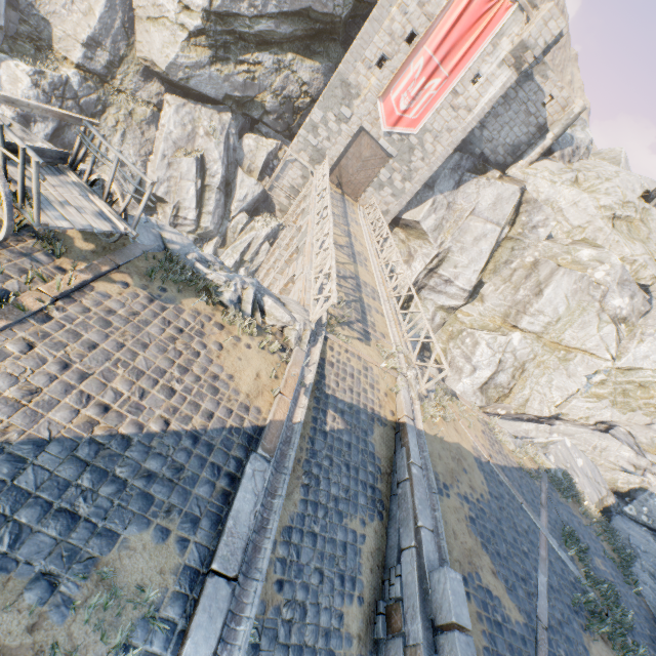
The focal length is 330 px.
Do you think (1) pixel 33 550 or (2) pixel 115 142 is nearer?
(1) pixel 33 550

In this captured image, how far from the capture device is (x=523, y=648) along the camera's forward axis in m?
6.26

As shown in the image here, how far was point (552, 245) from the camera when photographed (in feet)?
81.0

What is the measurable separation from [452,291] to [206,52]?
73.1ft

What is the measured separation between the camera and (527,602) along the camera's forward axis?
7.21 metres

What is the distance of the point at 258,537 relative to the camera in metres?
4.53

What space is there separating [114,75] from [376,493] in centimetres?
2563

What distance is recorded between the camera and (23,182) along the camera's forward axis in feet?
14.1

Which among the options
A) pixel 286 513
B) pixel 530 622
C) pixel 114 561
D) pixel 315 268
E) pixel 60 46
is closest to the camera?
pixel 114 561

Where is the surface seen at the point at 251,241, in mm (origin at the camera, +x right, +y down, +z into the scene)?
(-5464, -6197, 23469)

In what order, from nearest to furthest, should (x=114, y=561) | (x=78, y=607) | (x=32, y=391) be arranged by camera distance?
(x=78, y=607)
(x=114, y=561)
(x=32, y=391)

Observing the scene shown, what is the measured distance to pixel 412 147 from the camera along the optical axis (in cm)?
2247

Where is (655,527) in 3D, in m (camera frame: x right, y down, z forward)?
(13.94, 8.49, 13.96)

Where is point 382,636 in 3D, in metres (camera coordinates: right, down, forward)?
(0.93, 5.21, 5.55)

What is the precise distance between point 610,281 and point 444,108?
15.9 metres

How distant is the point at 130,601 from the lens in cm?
331

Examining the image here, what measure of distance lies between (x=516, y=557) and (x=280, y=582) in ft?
20.6

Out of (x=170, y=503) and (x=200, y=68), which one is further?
(x=200, y=68)

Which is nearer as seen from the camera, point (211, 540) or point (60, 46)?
point (211, 540)

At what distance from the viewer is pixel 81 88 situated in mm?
18094

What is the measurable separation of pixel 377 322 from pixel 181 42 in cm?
1974

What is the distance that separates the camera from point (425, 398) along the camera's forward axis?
10406 millimetres

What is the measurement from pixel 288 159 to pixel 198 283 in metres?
18.7
